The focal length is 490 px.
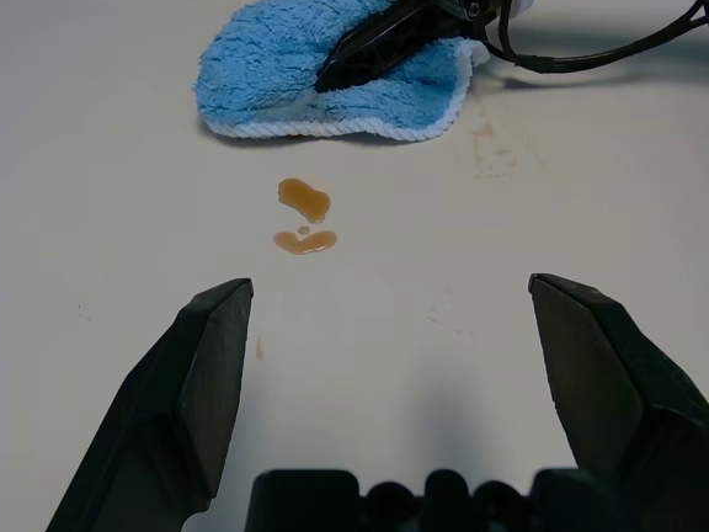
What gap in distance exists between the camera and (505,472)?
0.16 meters

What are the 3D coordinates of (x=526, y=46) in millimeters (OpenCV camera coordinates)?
(120, -154, 341)

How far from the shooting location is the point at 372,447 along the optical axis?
0.17 meters

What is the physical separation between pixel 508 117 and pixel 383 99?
0.252ft

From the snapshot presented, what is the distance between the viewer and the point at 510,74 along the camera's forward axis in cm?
32.4

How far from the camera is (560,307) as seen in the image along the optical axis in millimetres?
105

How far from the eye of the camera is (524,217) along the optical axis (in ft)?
0.79

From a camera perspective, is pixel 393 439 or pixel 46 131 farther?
pixel 46 131

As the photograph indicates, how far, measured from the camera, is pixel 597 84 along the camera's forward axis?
12.36 inches

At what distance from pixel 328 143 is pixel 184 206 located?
0.09m

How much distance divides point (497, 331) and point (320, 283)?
7.8cm

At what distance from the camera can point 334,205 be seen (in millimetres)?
250

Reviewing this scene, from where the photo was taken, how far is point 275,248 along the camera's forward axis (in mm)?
231

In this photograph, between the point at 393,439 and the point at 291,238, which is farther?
the point at 291,238

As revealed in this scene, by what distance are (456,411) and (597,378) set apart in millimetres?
96

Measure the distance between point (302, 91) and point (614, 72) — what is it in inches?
8.18

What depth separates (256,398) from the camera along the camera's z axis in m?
0.18

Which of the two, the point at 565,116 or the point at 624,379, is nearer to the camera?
the point at 624,379

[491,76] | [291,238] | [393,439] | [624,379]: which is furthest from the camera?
[491,76]

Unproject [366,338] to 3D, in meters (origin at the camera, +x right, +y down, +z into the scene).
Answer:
(0.005, 0.029, 0.199)

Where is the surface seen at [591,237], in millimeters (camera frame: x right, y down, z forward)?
(113, -14, 232)

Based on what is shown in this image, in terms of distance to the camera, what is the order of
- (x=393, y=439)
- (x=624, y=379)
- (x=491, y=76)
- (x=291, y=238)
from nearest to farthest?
1. (x=624, y=379)
2. (x=393, y=439)
3. (x=291, y=238)
4. (x=491, y=76)

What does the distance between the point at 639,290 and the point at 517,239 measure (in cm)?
5.6
